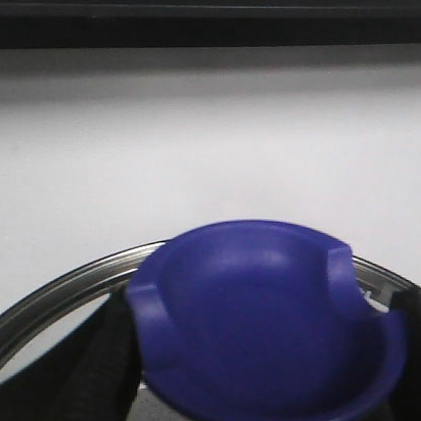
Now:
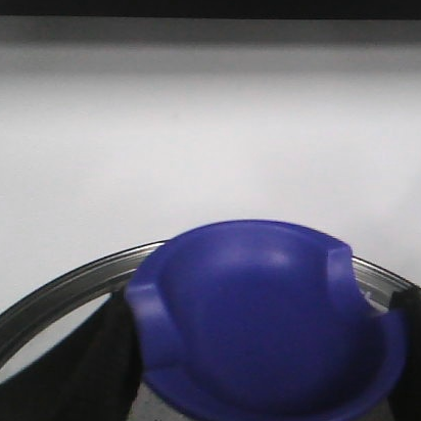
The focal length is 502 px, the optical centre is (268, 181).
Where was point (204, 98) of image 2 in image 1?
[44, 128]
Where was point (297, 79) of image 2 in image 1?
[143, 105]
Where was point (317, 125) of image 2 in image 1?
[169, 149]
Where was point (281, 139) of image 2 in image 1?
[133, 166]
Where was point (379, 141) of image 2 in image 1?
[234, 162]
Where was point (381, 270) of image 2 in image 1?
moved
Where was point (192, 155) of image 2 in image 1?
[37, 188]
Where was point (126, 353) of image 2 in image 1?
on the gripper
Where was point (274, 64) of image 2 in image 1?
[116, 92]
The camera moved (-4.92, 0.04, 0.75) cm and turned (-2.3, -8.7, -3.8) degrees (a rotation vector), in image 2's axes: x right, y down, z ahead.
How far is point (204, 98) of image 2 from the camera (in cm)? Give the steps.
Same point in image 1: (44, 128)
Lens distortion: small
Without the rotation = (44, 128) rotated by (2.3, 8.7, 3.8) degrees = (134, 99)
Shift in x = 134 − 204 = -70 px
Pixels from centre = 134 − 268 = -134 px
Depth = (focal length × move right − pixels from centre × move ahead) / shift = (502 × (-4.92) − (-134) × 0.75) / (-70) = (-2469.84 − (-100.5)) / (-70) = -2369.34 / (-70) = 33.8 cm
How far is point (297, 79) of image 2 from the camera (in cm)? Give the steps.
Same point in image 1: (143, 105)
Lens distortion: small
Without the rotation = (143, 105) rotated by (2.3, 8.7, 3.8) degrees = (227, 81)
Shift in x = 227 − 297 = -70 px
Pixels from centre = 227 − 268 = -41 px
Depth = (focal length × move right − pixels from centre × move ahead) / shift = (502 × (-4.92) − (-41) × 0.75) / (-70) = (-2469.84 − (-30.75)) / (-70) = -2439.09 / (-70) = 34.8 cm
